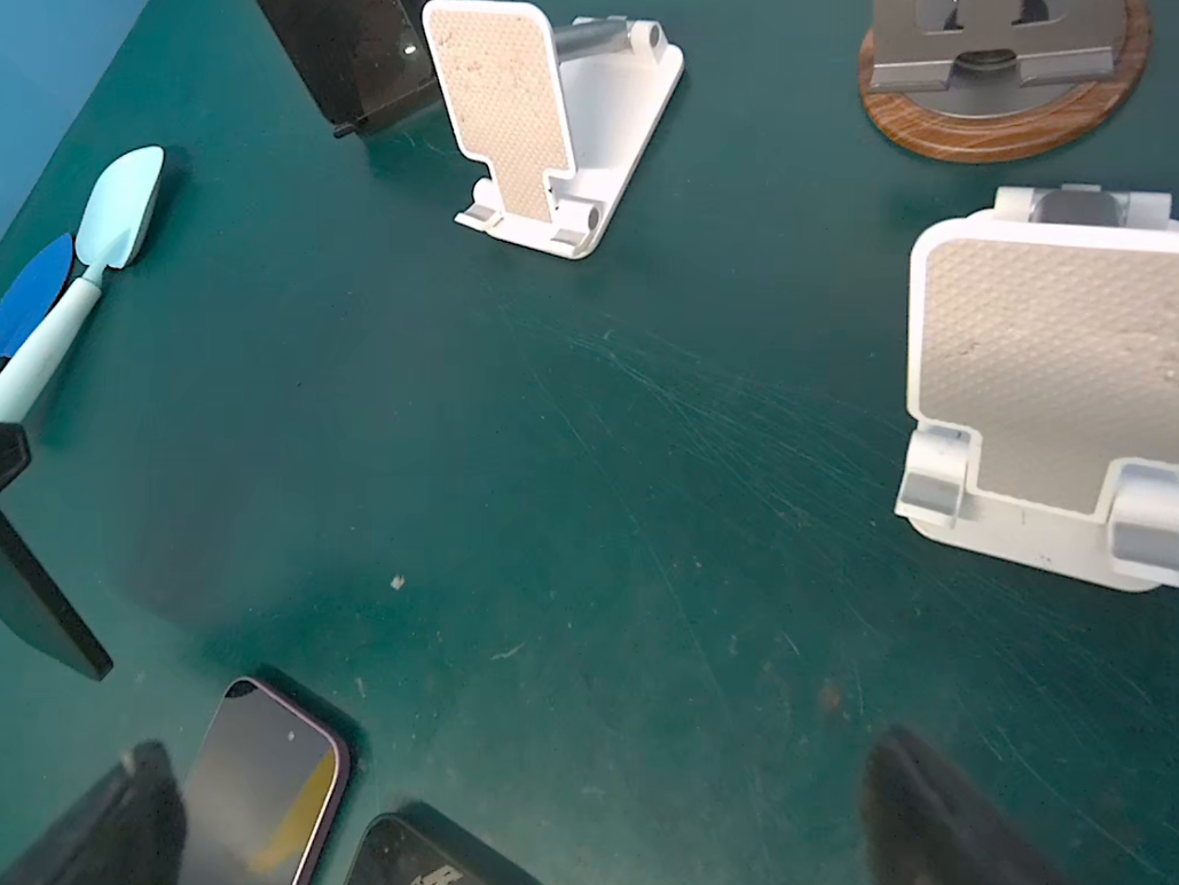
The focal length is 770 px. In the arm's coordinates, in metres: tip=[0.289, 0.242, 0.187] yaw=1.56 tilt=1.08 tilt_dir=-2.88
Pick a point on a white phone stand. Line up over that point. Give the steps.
White phone stand: at (556, 99)
Going straight down, the gripper lands at: (760, 811)
Gap right in the image ≈ -0.026 m
Gap up in the image ≈ 0.225 m
Image right, in the arm's axes = (cos(yaw), sin(yaw)) = (cos(1.56), sin(1.56)) = (0.011, 1.000)
Image up, in the arm's axes = (-sin(yaw), cos(yaw)) = (-1.000, 0.011)
Move = gap right * image right + gap up * image up = -0.026 * (0.011, 1.000) + 0.225 * (-1.000, 0.011) = (-0.225, -0.024) m
Goal = tip + move = (0.289, 0.242) + (-0.225, -0.024) = (0.064, 0.218) m
Length of the move = sqrt((-0.225)^2 + (-0.024)^2) = 0.226 m
Lined up before the move (within 0.02 m)? 0.226 >= 0.02, so no
